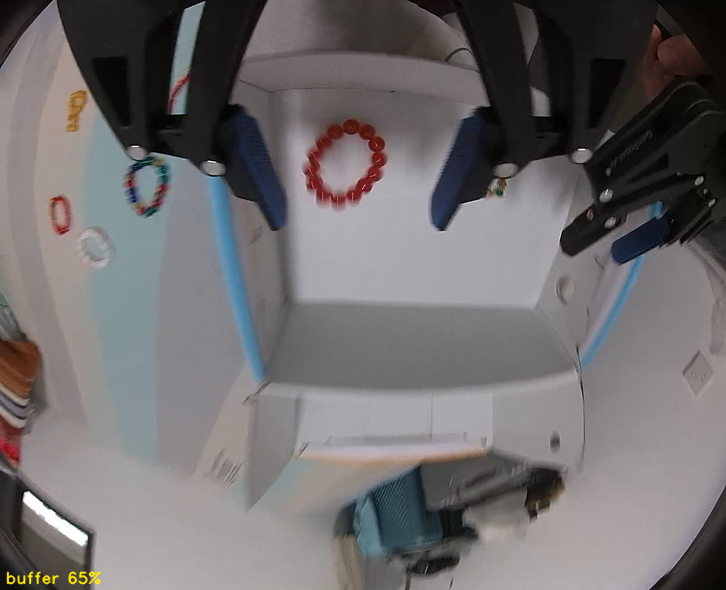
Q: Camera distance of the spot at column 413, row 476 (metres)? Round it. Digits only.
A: 0.77
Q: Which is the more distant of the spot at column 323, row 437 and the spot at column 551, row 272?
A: spot at column 323, row 437
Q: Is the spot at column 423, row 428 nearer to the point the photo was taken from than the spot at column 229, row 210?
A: No
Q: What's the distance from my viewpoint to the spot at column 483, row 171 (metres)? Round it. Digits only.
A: 0.07
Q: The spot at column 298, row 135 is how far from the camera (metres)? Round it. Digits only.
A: 0.21
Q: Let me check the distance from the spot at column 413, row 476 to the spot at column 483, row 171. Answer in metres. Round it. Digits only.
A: 0.96
